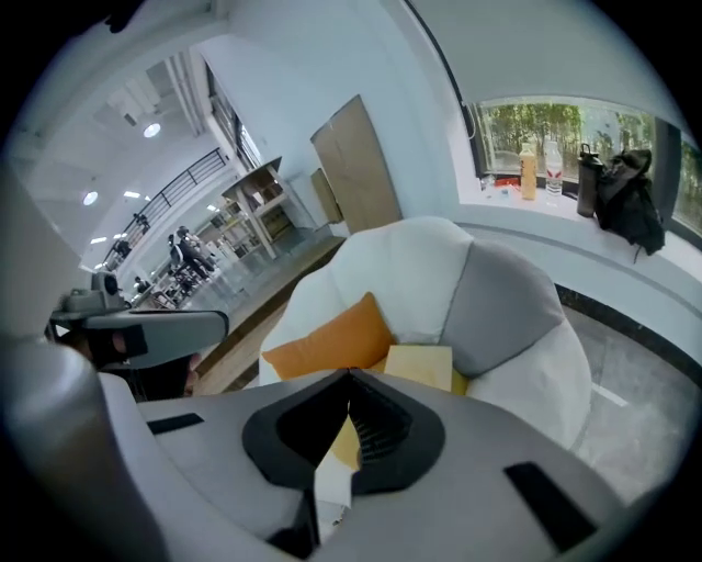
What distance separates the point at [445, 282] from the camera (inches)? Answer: The depth is 15.4 in.
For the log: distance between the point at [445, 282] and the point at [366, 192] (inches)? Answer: That's roughly 32.5 in.
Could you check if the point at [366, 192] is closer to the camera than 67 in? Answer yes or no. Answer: yes
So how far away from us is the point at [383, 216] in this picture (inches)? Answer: It's 39.2 in away.
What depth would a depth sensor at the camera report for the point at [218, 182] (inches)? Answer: It's about 146.8 in away.
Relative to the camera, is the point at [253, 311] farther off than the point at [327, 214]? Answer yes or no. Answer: no
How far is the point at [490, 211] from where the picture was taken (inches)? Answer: The camera is 20.0 in from the point at [490, 211].
